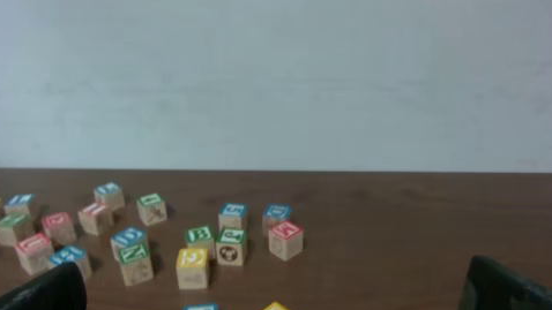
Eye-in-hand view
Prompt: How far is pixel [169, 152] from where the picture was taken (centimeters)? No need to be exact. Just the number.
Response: 65

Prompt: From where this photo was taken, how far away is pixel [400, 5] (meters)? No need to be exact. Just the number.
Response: 0.55

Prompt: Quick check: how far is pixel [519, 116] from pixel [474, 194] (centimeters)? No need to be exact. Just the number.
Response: 15

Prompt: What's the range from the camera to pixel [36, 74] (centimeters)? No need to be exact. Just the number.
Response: 61

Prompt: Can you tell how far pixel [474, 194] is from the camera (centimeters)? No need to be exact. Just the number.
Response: 57

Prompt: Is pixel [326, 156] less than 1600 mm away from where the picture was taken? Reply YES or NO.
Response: YES

